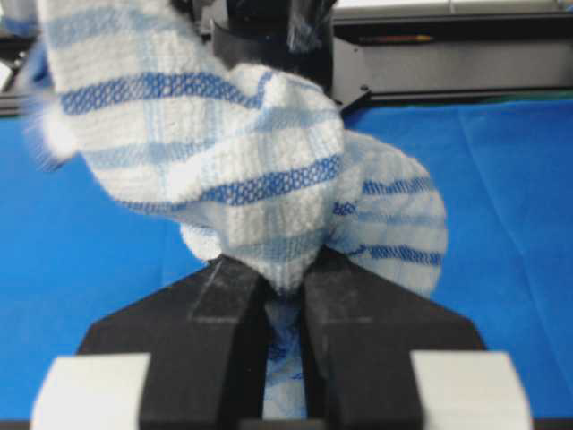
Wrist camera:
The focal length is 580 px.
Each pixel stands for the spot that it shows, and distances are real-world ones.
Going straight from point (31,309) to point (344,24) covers 19.3 inches.
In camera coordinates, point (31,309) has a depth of 17.0 inches.
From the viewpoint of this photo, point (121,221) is 19.4 inches away.
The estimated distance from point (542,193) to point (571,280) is 3.8 inches.
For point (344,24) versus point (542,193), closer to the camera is point (542,193).
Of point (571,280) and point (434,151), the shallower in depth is point (571,280).
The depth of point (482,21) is 27.9 inches.
